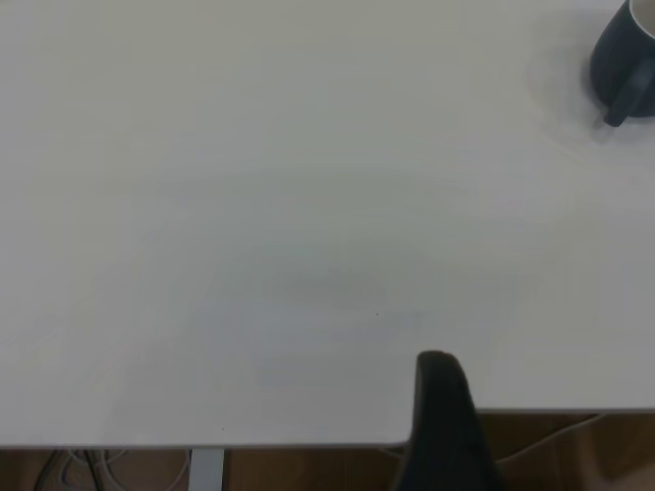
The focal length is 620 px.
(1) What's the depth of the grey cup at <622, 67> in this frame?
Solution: Depth: 512 millimeters.
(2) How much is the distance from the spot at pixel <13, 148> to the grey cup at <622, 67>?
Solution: I get 518 millimeters.
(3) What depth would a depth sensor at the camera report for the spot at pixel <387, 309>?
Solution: Looks like 497 millimeters.
